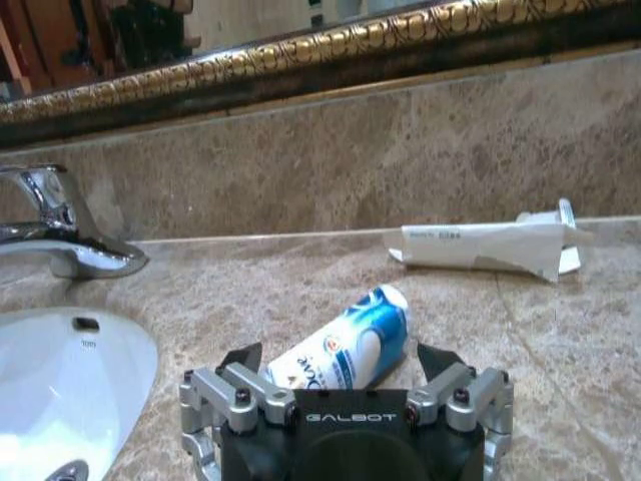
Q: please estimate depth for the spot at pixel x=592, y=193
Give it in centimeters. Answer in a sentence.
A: The camera is separated from the spot at pixel x=592, y=193 by 33 centimeters.
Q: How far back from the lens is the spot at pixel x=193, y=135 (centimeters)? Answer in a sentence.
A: The camera sees the spot at pixel x=193, y=135 at a depth of 42 centimeters.
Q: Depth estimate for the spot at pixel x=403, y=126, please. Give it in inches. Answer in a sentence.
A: The range from the camera to the spot at pixel x=403, y=126 is 14 inches.
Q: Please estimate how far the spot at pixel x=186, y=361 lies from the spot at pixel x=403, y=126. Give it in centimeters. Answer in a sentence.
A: The spot at pixel x=403, y=126 lies at a distance from the spot at pixel x=186, y=361 of about 28 centimeters.
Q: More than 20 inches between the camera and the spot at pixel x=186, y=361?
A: No
